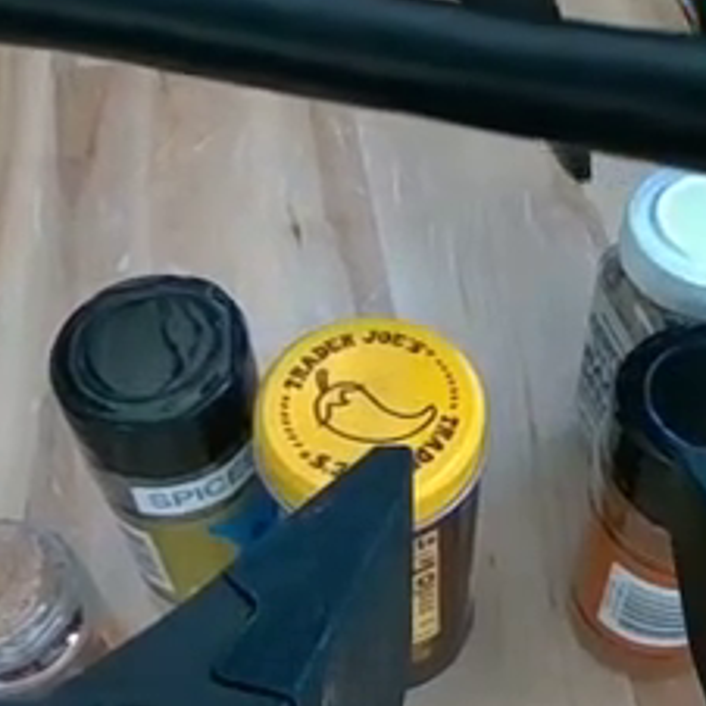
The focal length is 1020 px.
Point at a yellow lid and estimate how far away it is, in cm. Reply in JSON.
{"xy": [367, 388], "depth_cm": 21.4}
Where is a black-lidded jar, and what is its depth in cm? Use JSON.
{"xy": [154, 354], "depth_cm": 22.3}
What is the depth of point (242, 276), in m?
0.381
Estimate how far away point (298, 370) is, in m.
0.216
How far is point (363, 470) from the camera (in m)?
0.100
